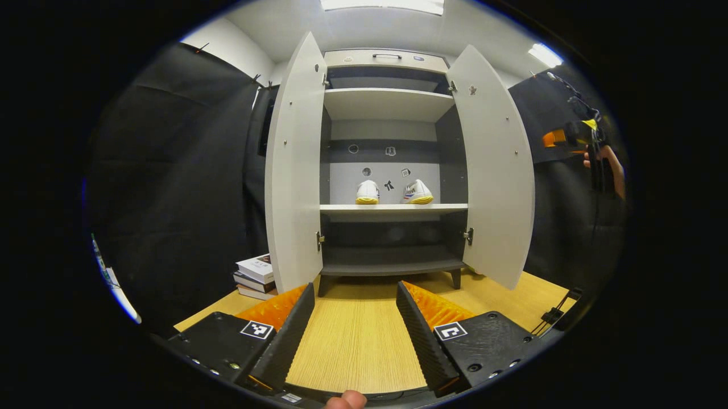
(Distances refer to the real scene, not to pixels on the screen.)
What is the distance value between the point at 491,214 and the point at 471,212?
0.091 meters

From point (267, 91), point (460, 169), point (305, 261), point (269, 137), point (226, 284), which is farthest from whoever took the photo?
point (267, 91)

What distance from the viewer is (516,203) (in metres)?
0.273

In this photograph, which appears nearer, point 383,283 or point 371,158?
point 383,283

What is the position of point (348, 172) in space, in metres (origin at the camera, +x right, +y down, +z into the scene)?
(-0.057, -0.163, 0.716)

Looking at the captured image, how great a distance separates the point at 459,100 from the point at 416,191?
0.383 meters

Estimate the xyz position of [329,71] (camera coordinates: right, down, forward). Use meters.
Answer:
(-0.127, -0.585, 0.491)

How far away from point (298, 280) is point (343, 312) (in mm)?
196

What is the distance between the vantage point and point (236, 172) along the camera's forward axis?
0.716 meters

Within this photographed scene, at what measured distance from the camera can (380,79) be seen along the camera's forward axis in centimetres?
55.9

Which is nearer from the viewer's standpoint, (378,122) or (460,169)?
(460,169)

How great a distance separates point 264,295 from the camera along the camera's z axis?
1.402 ft

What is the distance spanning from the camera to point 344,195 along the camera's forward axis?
729 mm

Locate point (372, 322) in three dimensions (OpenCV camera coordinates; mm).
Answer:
(22, 311, 355)

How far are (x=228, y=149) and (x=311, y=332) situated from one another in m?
0.895

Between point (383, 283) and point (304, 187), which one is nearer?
point (304, 187)

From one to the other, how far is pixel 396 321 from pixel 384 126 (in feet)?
2.528

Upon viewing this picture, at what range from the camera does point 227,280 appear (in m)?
0.634

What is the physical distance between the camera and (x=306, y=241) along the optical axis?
36.5 centimetres

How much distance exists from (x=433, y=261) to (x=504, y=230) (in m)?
0.245

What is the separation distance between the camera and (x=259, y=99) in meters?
0.728

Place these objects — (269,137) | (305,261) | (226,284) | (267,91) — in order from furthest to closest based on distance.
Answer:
(267,91)
(226,284)
(305,261)
(269,137)

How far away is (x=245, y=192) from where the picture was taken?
761mm
